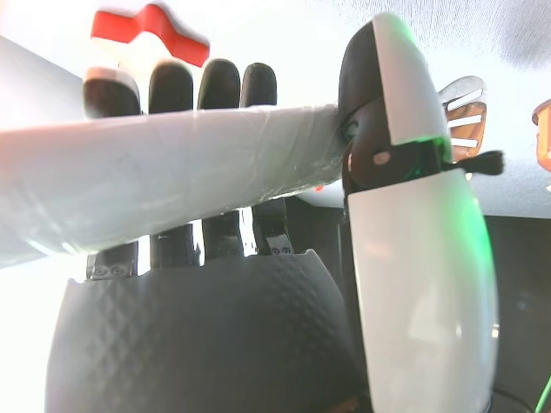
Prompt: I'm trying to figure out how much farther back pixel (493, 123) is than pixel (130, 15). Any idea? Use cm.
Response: 6.4cm

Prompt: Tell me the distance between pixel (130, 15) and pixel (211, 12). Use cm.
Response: 4.8cm

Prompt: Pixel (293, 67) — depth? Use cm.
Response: 19.0cm

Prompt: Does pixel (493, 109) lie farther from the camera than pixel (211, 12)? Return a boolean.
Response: True

